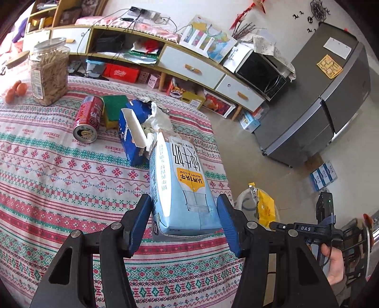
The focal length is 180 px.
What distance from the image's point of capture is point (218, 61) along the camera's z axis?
0.974 meters

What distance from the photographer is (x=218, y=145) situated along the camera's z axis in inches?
38.12

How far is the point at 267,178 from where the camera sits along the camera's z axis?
3.515 feet

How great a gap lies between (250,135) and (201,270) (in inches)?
56.68

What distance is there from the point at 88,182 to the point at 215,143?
0.333 metres

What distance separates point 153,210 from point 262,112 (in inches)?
58.93

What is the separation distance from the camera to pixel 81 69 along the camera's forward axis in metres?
0.659

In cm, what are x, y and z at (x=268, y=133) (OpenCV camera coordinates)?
(80.5, -25.5, 122.2)

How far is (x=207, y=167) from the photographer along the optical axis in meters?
0.330

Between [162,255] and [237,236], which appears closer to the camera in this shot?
[237,236]

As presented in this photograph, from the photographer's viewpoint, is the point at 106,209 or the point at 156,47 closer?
the point at 106,209

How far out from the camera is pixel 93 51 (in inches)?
24.80

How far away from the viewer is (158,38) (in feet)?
2.184

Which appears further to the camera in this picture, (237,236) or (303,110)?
(303,110)

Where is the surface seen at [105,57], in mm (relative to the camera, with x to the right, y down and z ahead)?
(-531, -686, 686)

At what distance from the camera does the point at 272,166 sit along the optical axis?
4.109 feet

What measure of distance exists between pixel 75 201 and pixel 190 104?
101.6 cm

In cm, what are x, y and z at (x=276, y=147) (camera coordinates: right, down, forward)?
(83.1, -11.1, 113.2)

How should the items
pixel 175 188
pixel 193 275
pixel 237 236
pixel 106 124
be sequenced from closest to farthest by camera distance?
pixel 237 236 < pixel 175 188 < pixel 193 275 < pixel 106 124

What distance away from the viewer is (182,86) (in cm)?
102.8

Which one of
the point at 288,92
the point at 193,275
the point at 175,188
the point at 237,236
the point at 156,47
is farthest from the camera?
the point at 288,92

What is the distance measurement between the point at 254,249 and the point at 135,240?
0.058 meters

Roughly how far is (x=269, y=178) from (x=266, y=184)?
3.98 inches
